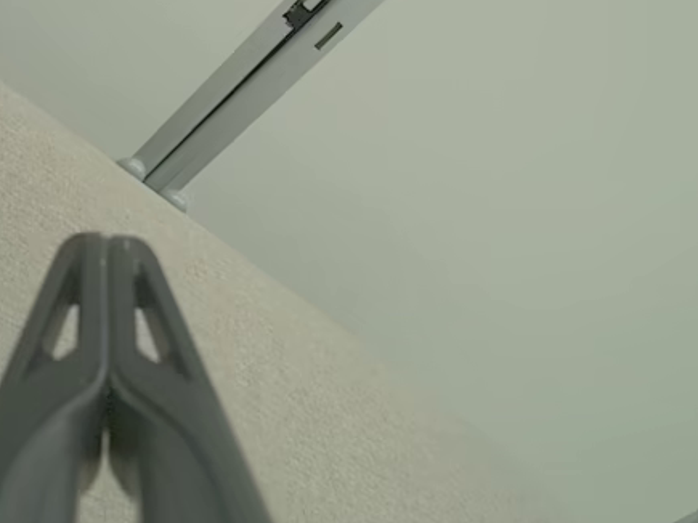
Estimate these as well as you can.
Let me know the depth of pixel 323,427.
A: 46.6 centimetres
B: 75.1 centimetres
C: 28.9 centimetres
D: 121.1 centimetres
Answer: A: 46.6 centimetres
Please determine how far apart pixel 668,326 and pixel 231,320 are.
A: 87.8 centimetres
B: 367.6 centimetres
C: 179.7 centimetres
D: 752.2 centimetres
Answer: A: 87.8 centimetres
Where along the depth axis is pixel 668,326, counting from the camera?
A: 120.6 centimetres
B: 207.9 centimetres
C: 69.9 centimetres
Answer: A: 120.6 centimetres
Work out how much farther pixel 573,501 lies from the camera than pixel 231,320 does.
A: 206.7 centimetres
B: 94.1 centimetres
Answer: B: 94.1 centimetres
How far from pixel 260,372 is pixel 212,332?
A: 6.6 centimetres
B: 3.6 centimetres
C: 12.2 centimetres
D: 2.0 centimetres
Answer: B: 3.6 centimetres
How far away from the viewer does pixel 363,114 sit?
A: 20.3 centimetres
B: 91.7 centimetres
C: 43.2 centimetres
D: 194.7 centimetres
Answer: B: 91.7 centimetres
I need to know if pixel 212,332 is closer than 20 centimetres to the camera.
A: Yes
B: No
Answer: B: No
